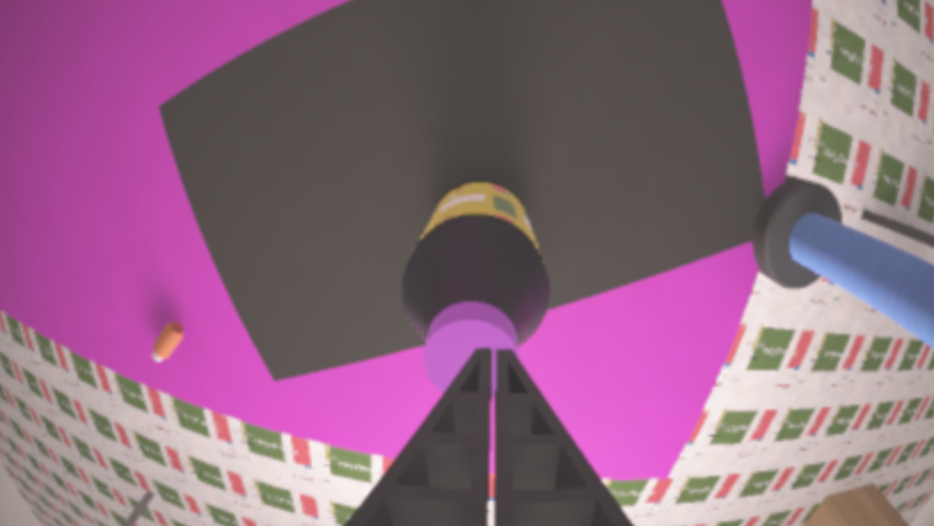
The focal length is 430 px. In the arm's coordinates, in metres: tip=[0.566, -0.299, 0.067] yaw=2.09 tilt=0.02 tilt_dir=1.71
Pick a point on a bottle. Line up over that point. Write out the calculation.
Bottle: pixel (475, 275)
Going straight down, the gripper lands at: (493, 344)
Error right in the picture: about -0.006 m
Error up in the picture: about 0.012 m
Picture right, in the arm's axes = (cos(yaw), sin(yaw)) = (cos(2.09), sin(2.09)) = (-0.496, 0.868)
Picture up, in the arm's axes = (-sin(yaw), cos(yaw)) = (-0.868, -0.496)
Move = error right * picture right + error up * picture up = -0.006 * (-0.496, 0.868) + 0.012 * (-0.868, -0.496) = (-0.007, -0.011) m
Target = tip + move = (0.566, -0.299) + (-0.007, -0.011) = (0.559, -0.310) m
Length of the move = sqrt((-0.007)^2 + (-0.011)^2) = 0.013 m
Lined up to begin with (within 0.02 m)? 0.013 < 0.02, so yes
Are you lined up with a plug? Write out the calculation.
Plug: pixel (168, 341)
Going straight down, the gripper lands at: (493, 344)
Error right in the picture: about -0.287 m
Error up in the picture: about -0.110 m
Picture right, in the arm's axes = (cos(yaw), sin(yaw)) = (cos(2.09), sin(2.09)) = (-0.496, 0.868)
Picture up, in the arm's axes = (-sin(yaw), cos(yaw)) = (-0.868, -0.496)
Move = error right * picture right + error up * picture up = -0.287 * (-0.496, 0.868) + (-0.110) * (-0.868, -0.496) = (0.238, -0.195) m
Target = tip + move = (0.566, -0.299) + (0.238, -0.195) = (0.804, -0.494) m
Length of the move = sqrt(0.238^2 + (-0.195)^2) = 0.308 m
Lined up (within 0.02 m)? 0.308 >= 0.02, so no
